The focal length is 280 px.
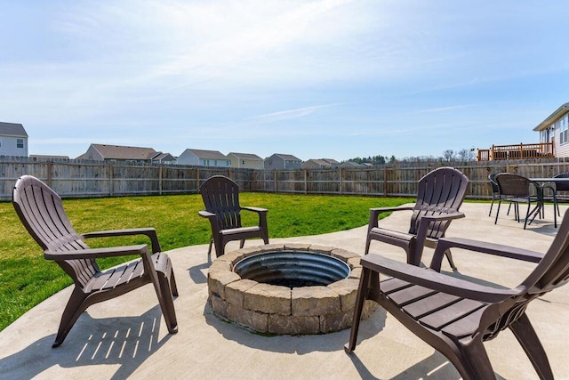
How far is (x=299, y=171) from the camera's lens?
1692 cm

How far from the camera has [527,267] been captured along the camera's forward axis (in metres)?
3.41

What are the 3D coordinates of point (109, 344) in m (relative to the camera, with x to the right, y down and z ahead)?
(-1.17, 1.04, 1.92)

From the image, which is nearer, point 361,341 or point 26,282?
point 361,341

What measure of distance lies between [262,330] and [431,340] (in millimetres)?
1141

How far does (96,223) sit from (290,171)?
11829mm

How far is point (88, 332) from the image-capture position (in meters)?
2.08

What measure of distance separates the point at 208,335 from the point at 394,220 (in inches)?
231

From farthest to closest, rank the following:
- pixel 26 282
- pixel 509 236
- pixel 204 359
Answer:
pixel 509 236
pixel 26 282
pixel 204 359

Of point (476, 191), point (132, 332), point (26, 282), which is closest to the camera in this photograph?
point (132, 332)

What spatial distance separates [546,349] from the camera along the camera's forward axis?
1.81 m

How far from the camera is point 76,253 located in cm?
176

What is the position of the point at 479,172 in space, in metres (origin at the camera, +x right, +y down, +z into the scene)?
(8.44, -0.77, 12.31)

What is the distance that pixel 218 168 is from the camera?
1806cm

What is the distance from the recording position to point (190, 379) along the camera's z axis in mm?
1539

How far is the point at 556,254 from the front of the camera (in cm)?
94

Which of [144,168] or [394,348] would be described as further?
[144,168]

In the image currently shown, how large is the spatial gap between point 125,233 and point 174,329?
3.29 feet

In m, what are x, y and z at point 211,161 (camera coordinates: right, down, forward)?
(-9.82, -3.81, 38.12)

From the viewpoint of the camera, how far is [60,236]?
218 centimetres

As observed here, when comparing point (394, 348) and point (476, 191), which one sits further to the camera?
point (476, 191)

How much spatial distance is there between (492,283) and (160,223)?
6241 millimetres

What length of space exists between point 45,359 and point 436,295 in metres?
2.37
